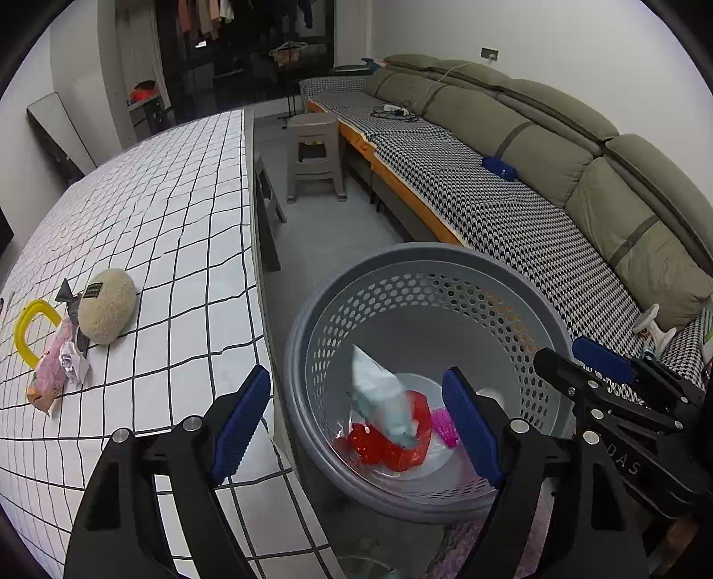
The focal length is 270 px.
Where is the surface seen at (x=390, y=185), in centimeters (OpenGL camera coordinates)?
(14.4, 49.4, -111.8)

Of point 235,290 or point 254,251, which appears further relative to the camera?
point 254,251

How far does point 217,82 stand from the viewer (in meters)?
2.252

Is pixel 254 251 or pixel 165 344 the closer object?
pixel 165 344

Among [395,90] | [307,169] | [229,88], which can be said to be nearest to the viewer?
[307,169]

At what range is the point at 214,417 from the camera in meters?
0.074

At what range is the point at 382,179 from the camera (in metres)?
1.259

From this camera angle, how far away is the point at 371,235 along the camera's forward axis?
1404 millimetres

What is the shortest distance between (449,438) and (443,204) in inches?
28.75

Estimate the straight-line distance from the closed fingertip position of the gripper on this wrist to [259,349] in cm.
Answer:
8.0

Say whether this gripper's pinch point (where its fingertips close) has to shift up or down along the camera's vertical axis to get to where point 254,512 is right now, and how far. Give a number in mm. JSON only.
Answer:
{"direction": "down", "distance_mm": 84}

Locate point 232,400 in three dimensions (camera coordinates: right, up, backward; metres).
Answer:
(-0.043, -0.036, -0.084)

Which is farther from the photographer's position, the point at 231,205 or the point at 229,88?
the point at 229,88

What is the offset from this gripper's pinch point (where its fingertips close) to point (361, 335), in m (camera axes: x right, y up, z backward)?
(0.006, -0.012, -0.207)

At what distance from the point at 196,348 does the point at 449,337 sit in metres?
0.309

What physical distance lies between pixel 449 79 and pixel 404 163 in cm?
111.3

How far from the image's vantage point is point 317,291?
0.799 ft

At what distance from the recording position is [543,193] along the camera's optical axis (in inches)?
37.35

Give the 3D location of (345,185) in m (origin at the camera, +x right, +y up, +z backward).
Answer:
(-0.077, 0.761, -1.732)

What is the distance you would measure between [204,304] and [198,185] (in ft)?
0.823

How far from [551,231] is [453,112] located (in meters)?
1.012

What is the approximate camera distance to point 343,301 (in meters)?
0.278

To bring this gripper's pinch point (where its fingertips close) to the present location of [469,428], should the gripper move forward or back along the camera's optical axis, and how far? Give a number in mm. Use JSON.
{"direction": "back", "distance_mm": 50}

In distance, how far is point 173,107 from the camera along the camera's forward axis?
216.7cm

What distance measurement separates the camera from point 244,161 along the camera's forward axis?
14.96 inches

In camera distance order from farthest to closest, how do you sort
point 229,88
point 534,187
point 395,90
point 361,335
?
1. point 229,88
2. point 395,90
3. point 534,187
4. point 361,335

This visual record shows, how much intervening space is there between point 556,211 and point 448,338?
0.971 metres
